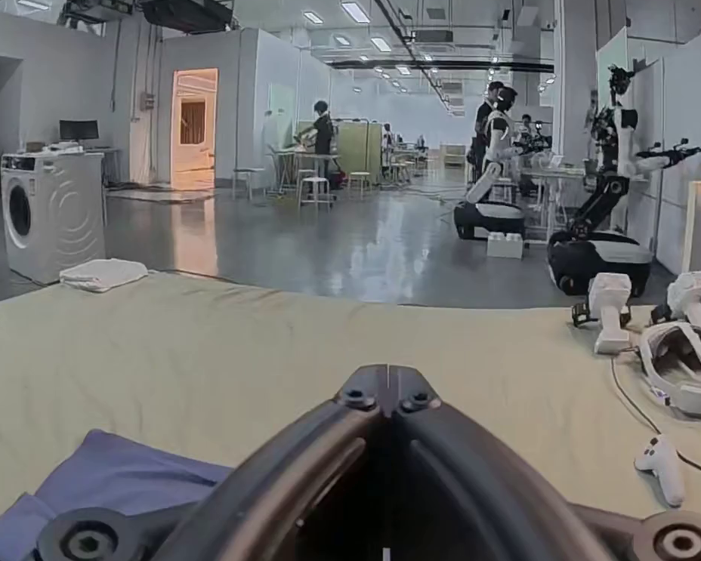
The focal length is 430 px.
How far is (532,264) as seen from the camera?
10.756 ft

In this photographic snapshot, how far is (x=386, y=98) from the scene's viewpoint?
7025 millimetres

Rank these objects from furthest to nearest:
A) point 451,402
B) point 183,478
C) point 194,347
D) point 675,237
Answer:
1. point 675,237
2. point 194,347
3. point 451,402
4. point 183,478

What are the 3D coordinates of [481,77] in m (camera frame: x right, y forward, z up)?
(2.301, 6.676, 3.516)

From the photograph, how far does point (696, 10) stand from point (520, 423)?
335.15 inches

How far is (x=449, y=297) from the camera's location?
2670mm

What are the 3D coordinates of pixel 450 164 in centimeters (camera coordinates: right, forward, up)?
(170.2, 695.5, 193.8)

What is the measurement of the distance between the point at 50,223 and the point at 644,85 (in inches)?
191.82

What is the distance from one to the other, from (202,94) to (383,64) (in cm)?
341.5

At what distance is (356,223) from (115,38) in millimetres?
6020

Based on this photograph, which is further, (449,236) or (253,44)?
(253,44)

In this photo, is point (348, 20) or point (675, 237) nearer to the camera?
point (675, 237)

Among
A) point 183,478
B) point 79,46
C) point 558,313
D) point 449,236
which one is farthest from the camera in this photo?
point 79,46

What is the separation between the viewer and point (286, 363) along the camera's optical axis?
35.53 inches

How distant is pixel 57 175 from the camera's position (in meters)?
2.300

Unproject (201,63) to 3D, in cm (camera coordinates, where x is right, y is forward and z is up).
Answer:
(-283.3, 685.2, 380.0)

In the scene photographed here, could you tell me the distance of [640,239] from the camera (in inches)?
132.75

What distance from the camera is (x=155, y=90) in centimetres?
711.3

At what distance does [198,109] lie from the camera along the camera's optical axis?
726.0cm

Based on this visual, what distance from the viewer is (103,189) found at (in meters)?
2.688

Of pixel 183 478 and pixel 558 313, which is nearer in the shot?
pixel 183 478

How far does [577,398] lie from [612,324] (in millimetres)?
261

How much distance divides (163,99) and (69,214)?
5.799 meters
